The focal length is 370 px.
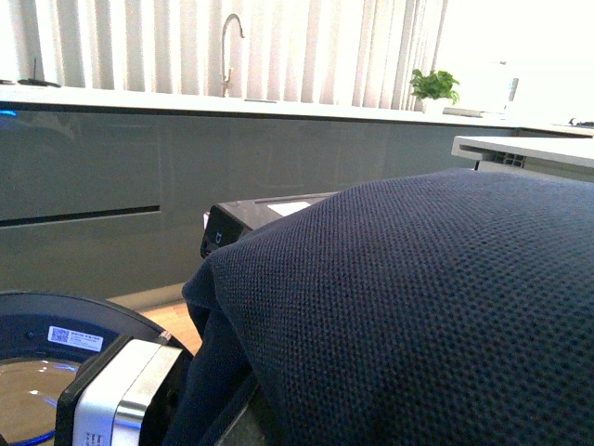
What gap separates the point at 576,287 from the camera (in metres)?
0.06

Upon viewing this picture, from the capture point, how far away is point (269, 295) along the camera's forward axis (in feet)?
0.23

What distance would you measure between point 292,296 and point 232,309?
1.5 centimetres

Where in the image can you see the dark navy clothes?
[418, 316]

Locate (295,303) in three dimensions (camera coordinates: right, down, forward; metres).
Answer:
(0.000, 0.014, 0.068)

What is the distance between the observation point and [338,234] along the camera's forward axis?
75 millimetres

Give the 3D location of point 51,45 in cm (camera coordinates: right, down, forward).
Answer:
(-113.5, -84.1, 168.9)

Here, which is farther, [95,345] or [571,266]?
[95,345]

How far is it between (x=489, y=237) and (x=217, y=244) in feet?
1.68

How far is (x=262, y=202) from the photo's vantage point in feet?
2.04

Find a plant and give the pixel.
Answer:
[434,85]

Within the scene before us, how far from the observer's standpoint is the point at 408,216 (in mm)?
75

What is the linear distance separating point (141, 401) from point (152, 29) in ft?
7.30

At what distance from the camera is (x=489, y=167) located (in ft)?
2.70

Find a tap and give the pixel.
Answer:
(224, 67)

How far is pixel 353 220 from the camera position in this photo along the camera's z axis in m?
0.08

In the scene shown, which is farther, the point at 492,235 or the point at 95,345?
the point at 95,345

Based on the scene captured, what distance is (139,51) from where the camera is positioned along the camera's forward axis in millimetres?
1912
